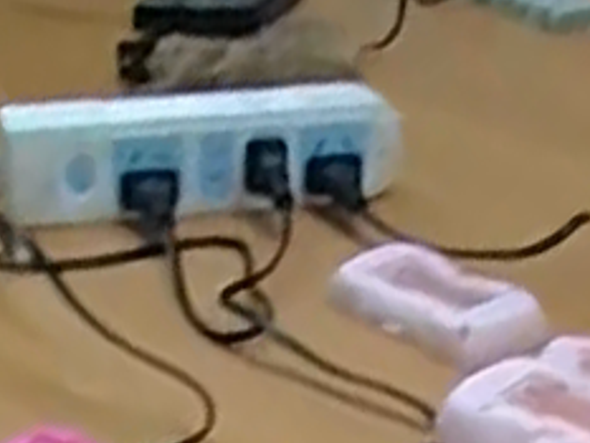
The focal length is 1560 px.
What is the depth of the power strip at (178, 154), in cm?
72.9
